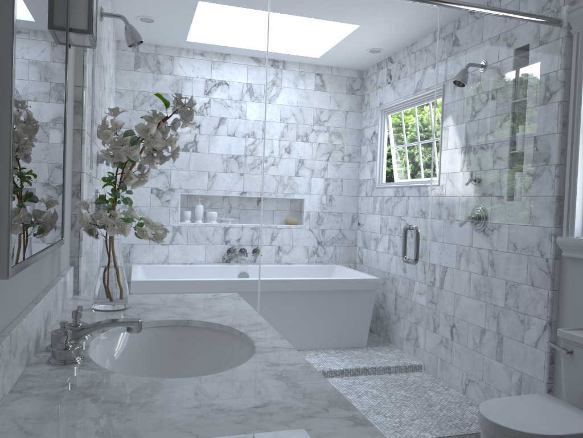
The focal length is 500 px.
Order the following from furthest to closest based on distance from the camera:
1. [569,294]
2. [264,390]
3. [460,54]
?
[460,54]
[569,294]
[264,390]

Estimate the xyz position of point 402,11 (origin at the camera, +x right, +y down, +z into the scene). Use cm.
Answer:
(142, -263, 642)

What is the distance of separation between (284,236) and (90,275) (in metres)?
2.46

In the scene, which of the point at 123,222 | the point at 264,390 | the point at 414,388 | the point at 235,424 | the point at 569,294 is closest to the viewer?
the point at 235,424

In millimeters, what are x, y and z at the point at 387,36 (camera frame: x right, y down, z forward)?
(1272, -2419, 6694)

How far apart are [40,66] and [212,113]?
5.70 m

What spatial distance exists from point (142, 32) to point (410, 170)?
3.99 m

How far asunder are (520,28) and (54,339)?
21.6ft

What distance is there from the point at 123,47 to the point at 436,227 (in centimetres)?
479

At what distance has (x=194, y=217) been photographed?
6266mm

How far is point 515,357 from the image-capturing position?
486 cm

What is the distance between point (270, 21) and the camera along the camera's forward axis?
710 centimetres

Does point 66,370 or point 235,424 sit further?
point 66,370

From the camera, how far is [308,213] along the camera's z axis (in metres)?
6.35

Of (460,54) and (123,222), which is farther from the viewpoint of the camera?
(460,54)

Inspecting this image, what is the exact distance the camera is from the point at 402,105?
6.63 meters

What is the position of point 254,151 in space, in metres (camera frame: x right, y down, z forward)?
(-0.48, -0.88, 6.55)

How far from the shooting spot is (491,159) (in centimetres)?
563

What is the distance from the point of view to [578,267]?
8.21 feet

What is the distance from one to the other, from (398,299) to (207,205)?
2.58 meters

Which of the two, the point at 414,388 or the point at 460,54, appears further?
the point at 460,54

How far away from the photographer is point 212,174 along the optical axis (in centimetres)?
638

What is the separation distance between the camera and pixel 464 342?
5000 millimetres
